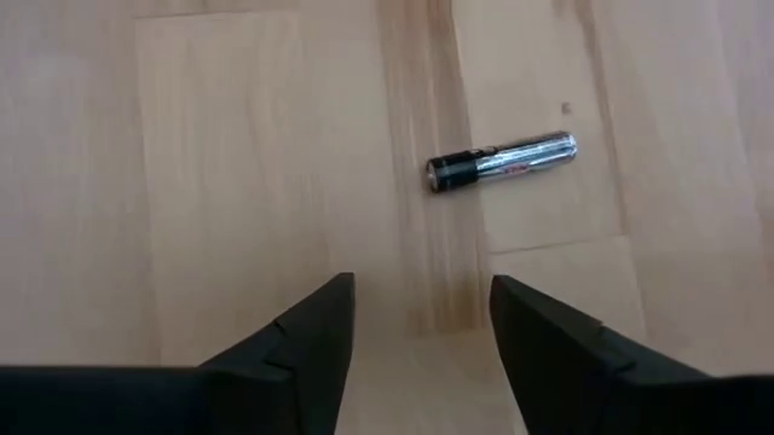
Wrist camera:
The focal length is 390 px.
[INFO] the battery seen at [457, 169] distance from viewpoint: 0.111 meters.
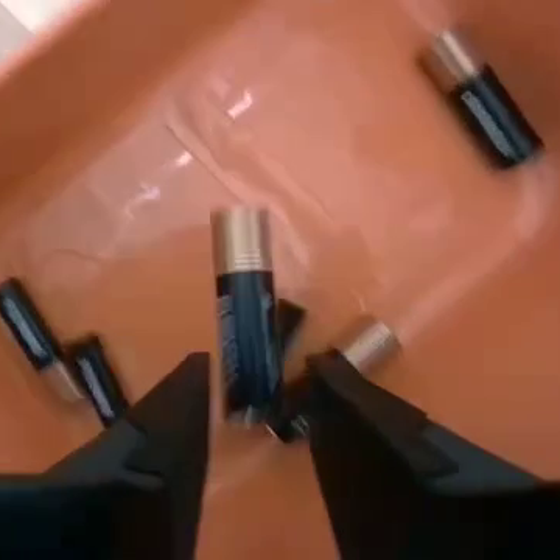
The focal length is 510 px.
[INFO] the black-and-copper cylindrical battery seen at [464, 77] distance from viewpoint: 0.152 meters.
